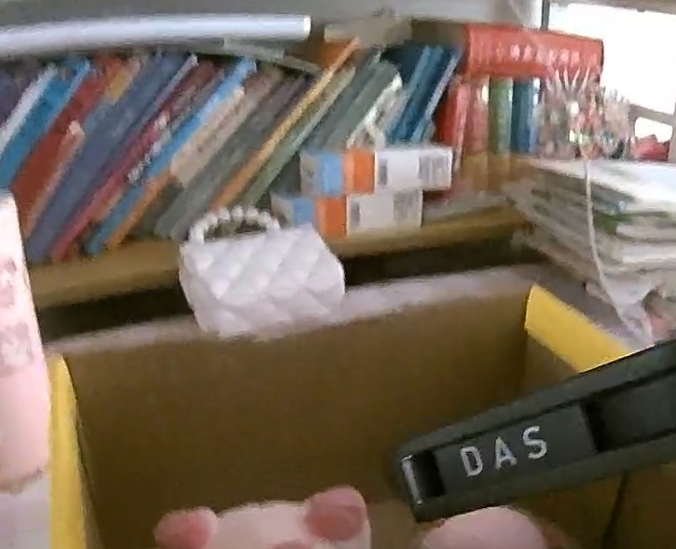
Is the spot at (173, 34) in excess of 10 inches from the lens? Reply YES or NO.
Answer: YES
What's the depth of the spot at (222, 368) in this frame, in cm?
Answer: Somewhere near 30.9 centimetres.
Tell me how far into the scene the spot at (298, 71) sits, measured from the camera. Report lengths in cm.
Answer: Somewhere near 67.8 centimetres.
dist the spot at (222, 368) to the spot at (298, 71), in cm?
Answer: That's roughly 44.4 centimetres.
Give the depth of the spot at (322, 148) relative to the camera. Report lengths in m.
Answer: 0.700 metres, roughly.
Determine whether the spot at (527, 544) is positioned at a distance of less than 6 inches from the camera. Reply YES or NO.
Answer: NO
